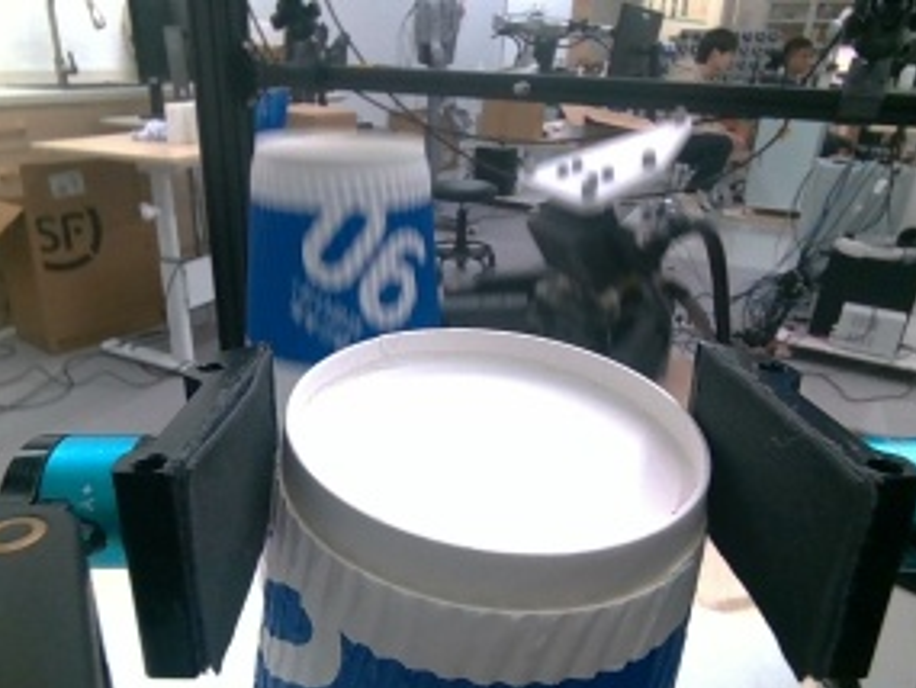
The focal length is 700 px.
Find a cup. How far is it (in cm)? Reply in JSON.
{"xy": [490, 522], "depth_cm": 7.9}
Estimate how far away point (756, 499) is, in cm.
8.6
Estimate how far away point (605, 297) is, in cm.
27.3
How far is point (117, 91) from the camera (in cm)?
287.5
